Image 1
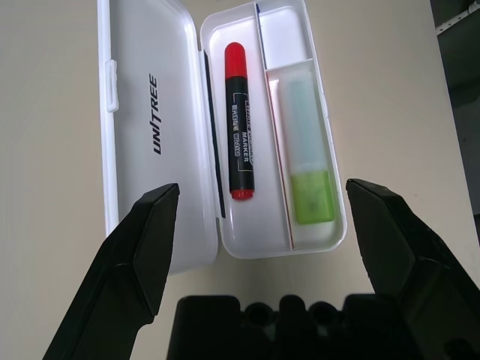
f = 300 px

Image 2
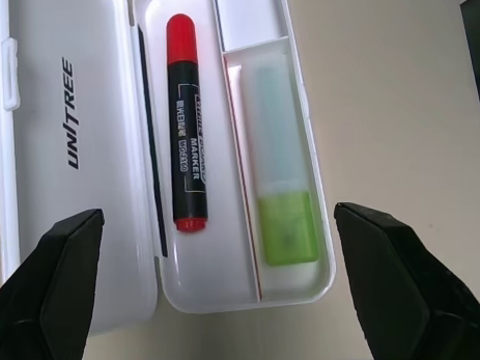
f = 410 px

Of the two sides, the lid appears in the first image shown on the left.
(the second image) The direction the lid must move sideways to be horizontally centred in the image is right.
